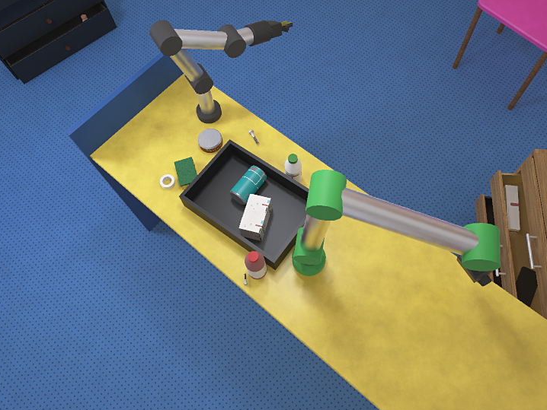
The actual distance between the bottle near (255,265) and the spot at pixel (112,387) is close to 1.1 metres.
In this image, the depth of the bottle near (255,265) is roughly 1.3 metres.
The range from the camera to the spot at pixel (203,71) is 1.5 metres.
Measured point to point, the spot at pixel (235,152) and the box near (255,217) are 0.3 metres apart.
The estimated depth of the box near (255,217) from the camera is 1.4 metres.
